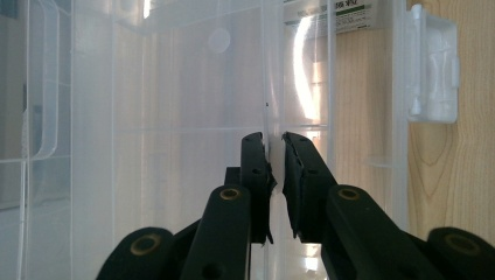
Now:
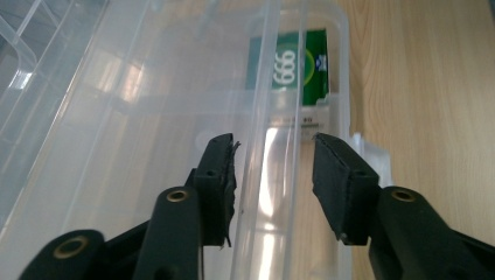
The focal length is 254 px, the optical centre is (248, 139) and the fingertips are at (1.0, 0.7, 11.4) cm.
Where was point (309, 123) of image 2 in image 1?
[351, 6]
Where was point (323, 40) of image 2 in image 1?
out of view
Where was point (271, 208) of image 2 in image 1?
[313, 109]
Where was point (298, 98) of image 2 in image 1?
out of view
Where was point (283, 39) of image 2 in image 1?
out of view
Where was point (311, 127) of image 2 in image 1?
[354, 11]
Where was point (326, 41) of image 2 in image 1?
out of view
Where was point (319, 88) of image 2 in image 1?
out of view
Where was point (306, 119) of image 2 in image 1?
[345, 3]
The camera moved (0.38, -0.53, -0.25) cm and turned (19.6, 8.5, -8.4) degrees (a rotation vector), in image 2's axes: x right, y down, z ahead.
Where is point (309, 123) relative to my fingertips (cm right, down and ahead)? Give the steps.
Match in image 1: (351, 6)
Lens distortion: small
With the camera's turn undone = (351, 6) rotated by (-19.6, -8.5, 8.4) degrees = (311, 118)
Parallax in y = 118 - 123 = -5 px, too small to triangulate
Depth by eye ≈ 23.2 cm
Right of the camera = (x - centre x) · depth / focal length = (309 - 248) · 23.2 / 254 = 5.6 cm
Down from the camera = (y - centre y) · depth / focal length = (123 - 139) · 23.2 / 254 = -1.5 cm
From the fingertips = (right, down, depth) - fingertips = (5.6, -1.5, 23.2) - (1.0, 0.7, 11.4) = (4.6, -2.2, 11.8) cm
Would closing now pinch that exact spot? no
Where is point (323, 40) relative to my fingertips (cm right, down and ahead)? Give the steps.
Match in image 1: out of view, so can't triangulate
Depth by eye ≈ 23.0 cm
Right of the camera ≈ 6.9 cm
Down from the camera ≈ -9.1 cm
From the fingertips = (right, down, depth) - fingertips = (6.9, -9.1, 23.0) - (1.0, 0.7, 11.4) = (5.9, -9.8, 11.6) cm
Would closing now pinch that exact spot? no
